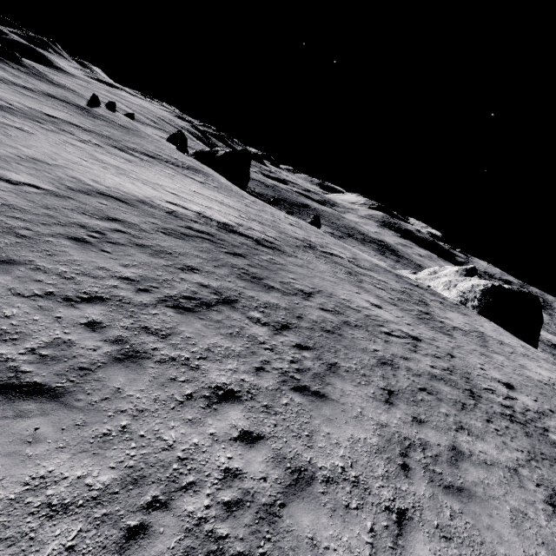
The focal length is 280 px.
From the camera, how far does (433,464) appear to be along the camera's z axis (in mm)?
7113

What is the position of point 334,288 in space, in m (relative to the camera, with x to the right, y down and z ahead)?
(3.42, 0.65, 16.72)

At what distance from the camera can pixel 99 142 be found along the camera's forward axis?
23594 mm

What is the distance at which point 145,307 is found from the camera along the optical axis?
752 centimetres

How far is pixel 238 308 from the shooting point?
31.6ft

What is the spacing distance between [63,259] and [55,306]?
2208 mm

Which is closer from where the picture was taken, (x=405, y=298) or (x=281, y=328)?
(x=281, y=328)

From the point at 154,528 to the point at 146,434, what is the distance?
133cm

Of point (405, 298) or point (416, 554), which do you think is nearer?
point (416, 554)

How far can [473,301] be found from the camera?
116ft

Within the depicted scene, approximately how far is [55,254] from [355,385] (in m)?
9.60

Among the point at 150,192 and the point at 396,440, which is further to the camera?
the point at 150,192

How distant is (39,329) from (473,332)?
1047 inches

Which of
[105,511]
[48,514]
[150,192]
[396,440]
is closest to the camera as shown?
[48,514]

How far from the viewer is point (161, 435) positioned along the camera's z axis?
15.6 feet

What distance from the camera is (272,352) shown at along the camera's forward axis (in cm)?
827

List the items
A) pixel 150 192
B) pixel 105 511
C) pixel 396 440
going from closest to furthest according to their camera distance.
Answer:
pixel 105 511
pixel 396 440
pixel 150 192

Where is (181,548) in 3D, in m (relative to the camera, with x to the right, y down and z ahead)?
(-1.26, 3.51, 3.61)

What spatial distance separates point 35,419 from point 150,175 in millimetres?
20761

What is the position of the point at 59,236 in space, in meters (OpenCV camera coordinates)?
(-6.78, -1.28, 8.63)

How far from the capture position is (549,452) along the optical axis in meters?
10.5

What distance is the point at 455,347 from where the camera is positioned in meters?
16.9

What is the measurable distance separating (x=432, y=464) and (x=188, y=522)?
6233 mm
